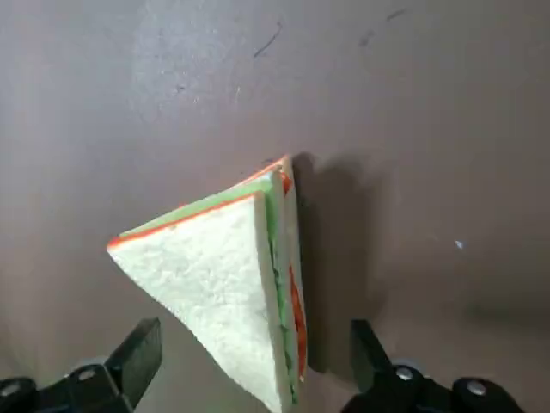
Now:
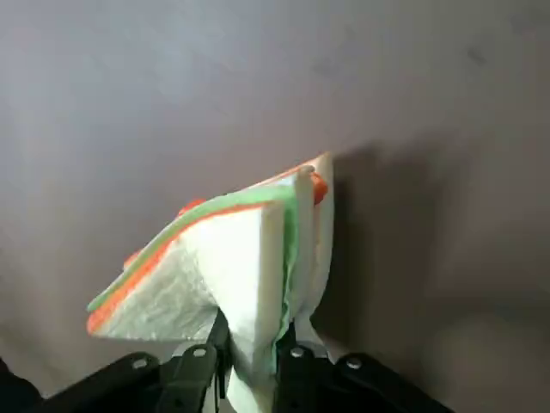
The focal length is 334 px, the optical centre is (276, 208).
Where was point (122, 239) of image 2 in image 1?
[96, 215]
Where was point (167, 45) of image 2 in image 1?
[143, 37]
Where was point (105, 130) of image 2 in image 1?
[87, 111]
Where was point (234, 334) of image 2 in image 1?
moved
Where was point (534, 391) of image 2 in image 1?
[429, 326]
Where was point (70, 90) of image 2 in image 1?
[59, 76]
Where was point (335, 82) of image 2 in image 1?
[271, 66]
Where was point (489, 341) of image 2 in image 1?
[395, 284]
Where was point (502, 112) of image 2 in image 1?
[386, 88]
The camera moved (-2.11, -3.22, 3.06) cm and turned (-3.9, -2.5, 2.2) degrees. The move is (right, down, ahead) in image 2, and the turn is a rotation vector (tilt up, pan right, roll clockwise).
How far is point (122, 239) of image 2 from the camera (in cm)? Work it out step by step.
Match in image 1: (96, 215)
Lens distortion: small
Corrected for the turn = (96, 215) rotated by (3.9, 2.5, -2.2) degrees = (114, 199)
Shift in y = 199 - 239 = -40 px
Pixels from centre = 199 - 208 = -9 px
Depth = (focal length * move down - pixels from centre * move ahead) / shift = (334 * (-3.22) - (-9) * 3.06) / (-40) = (-1075.48 - (-27.54)) / (-40) = -1047.94 / (-40) = 26.2 cm
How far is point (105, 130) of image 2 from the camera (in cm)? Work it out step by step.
Match in image 1: (87, 111)
Lens distortion: small
Corrected for the turn = (87, 111) rotated by (3.9, 2.5, -2.2) degrees = (98, 96)
Shift in y = 96 - 130 = -34 px
Pixels from centre = 96 - 208 = -112 px
Depth = (focal length * move down - pixels from centre * move ahead) / shift = (334 * (-3.22) - (-112) * 3.06) / (-34) = (-1075.48 - (-342.72)) / (-34) = -732.76 / (-34) = 21.6 cm
